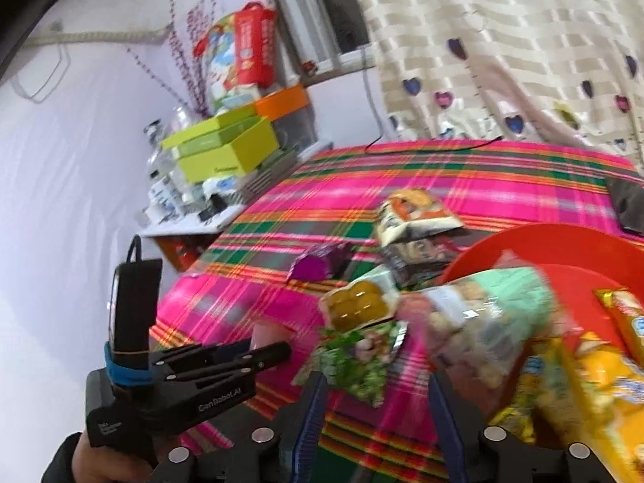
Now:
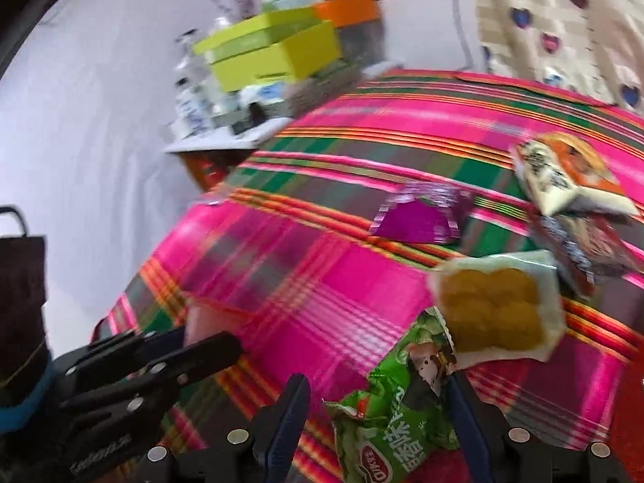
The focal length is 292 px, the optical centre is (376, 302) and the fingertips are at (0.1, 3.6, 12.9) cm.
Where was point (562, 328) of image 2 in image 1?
[396, 304]
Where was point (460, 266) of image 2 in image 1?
[337, 289]
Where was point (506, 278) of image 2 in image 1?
[360, 288]
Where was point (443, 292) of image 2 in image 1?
[327, 305]
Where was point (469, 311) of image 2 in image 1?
[341, 310]
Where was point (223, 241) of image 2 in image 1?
[204, 299]
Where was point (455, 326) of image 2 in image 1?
[336, 320]
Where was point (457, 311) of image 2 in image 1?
[335, 312]
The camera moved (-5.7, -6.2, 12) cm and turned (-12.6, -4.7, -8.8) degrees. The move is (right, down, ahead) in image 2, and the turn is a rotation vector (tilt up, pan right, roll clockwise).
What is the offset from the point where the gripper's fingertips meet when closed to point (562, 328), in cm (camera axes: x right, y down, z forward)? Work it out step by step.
In image 1: (396, 304)
Lens distortion: too large to triangulate
Depth by eye ≈ 12.8 cm
Right of the camera ≈ 9.6 cm
Down from the camera ≈ 1.3 cm
From the fingertips = (right, down, depth) - fingertips = (9.6, 1.3, 12.8) - (0.1, 3.6, 12.9) = (9.5, -2.3, -0.1) cm
Between the fingers? no
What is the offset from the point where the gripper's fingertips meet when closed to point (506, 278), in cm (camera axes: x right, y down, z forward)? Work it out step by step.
In image 1: (360, 288)
Lens distortion: too large to triangulate
Depth by eye ≈ 14.2 cm
Right of the camera ≈ 6.8 cm
Down from the camera ≈ -1.2 cm
From the fingertips = (right, down, depth) - fingertips = (6.8, -1.2, 14.2) - (0.1, 3.6, 12.9) = (6.7, -4.8, 1.3) cm
Between the fingers? no
